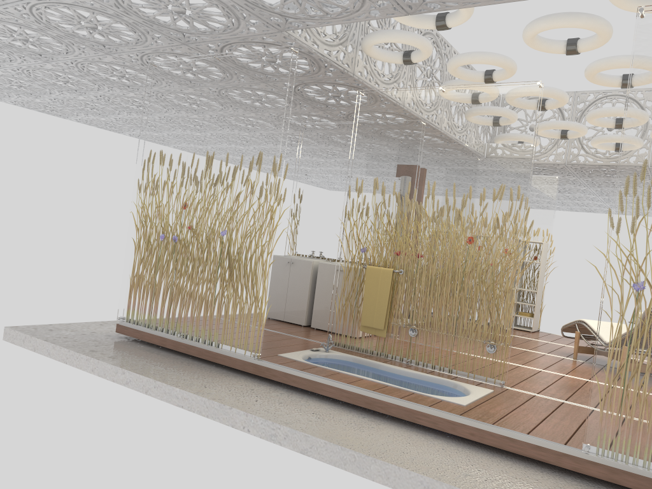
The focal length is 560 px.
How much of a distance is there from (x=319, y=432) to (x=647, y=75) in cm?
288

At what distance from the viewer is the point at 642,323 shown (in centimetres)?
315

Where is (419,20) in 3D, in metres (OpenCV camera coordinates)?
(0.81, -1.94, 4.88)

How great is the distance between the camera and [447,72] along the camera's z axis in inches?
313

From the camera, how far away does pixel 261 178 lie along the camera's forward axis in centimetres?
473

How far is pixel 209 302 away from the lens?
496 cm

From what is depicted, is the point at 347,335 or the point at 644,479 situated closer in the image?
the point at 644,479

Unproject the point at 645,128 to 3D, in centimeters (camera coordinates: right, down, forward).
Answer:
(181, -66, 320)

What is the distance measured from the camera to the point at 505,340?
4777 mm

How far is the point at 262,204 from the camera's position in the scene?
4.70 m

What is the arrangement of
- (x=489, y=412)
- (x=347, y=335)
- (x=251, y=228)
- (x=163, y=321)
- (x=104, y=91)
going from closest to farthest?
1. (x=489, y=412)
2. (x=251, y=228)
3. (x=163, y=321)
4. (x=347, y=335)
5. (x=104, y=91)

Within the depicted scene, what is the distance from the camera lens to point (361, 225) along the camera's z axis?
5615 mm

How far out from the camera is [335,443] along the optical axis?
341 cm

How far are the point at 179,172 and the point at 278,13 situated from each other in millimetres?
1724

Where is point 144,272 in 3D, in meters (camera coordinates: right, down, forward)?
(-1.75, 0.27, 5.45)

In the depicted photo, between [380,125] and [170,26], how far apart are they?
2.15 meters

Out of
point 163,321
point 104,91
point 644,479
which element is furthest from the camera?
point 104,91

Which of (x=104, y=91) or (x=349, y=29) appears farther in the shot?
(x=104, y=91)

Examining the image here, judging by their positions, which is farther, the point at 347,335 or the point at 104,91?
the point at 104,91

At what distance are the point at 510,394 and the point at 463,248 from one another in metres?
1.30

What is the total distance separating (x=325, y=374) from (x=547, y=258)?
6224mm

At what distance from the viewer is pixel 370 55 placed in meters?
5.80

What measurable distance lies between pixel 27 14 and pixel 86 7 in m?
0.82
